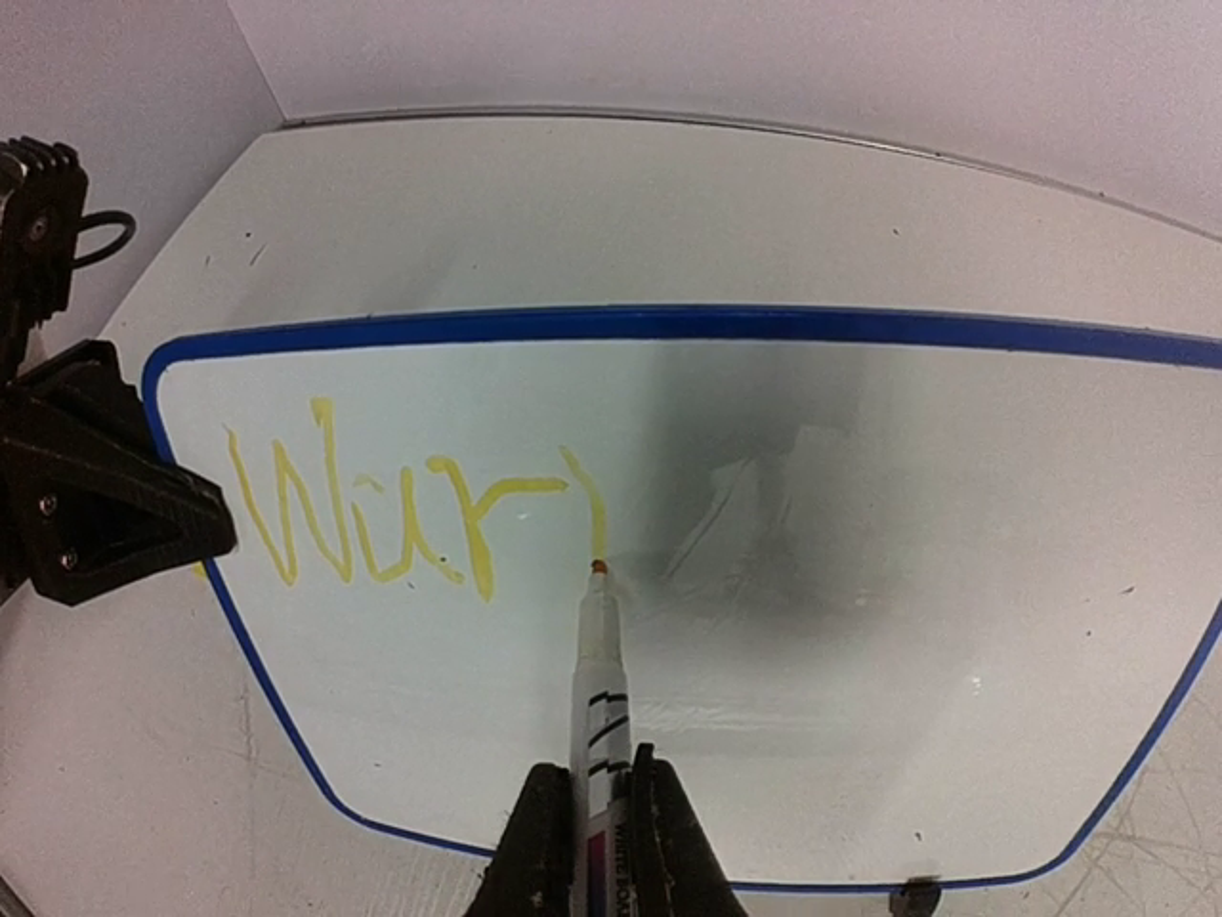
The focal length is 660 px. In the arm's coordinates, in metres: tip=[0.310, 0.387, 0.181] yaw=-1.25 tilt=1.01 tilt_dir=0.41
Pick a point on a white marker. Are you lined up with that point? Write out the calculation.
White marker: at (600, 688)
Spot straight below the gripper: (672, 804)
Offset right in the image ≈ -0.003 m
Offset up in the image ≈ 0.017 m
Image right, in the arm's axes = (cos(yaw), sin(yaw)) = (cos(-1.25), sin(-1.25)) = (0.315, -0.949)
Image up, in the arm's axes = (-sin(yaw), cos(yaw)) = (0.949, 0.315)
Move = offset right × image right + offset up × image up = -0.003 × (0.315, -0.949) + 0.017 × (0.949, 0.315) = (0.015, 0.008) m
New position = tip + move = (0.310, 0.387) + (0.015, 0.008) = (0.325, 0.395) m
Length of the move = √(0.015² + 0.008²) = 0.017 m
Lined up (within 0.02 m)? 0.017 < 0.02, so yes
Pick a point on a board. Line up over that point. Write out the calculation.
Board: at (862, 575)
Spot straight below the gripper: (672, 804)
Offset right in the image ≈ 0.052 m
Offset up in the image ≈ 0.043 m
Image right, in the arm's axes = (cos(yaw), sin(yaw)) = (cos(-1.25), sin(-1.25)) = (0.315, -0.949)
Image up, in the arm's axes = (-sin(yaw), cos(yaw)) = (0.949, 0.315)
Move = offset right × image right + offset up × image up = 0.052 × (0.315, -0.949) + 0.043 × (0.949, 0.315) = (0.057, -0.036) m
New position = tip + move = (0.310, 0.387) + (0.057, -0.036) = (0.367, 0.351) m
Length of the move = √(0.057² + (-0.036)²) = 0.067 m
Lined up to begin with (within 0.02 m)? 0.067 ≥ 0.02, so no
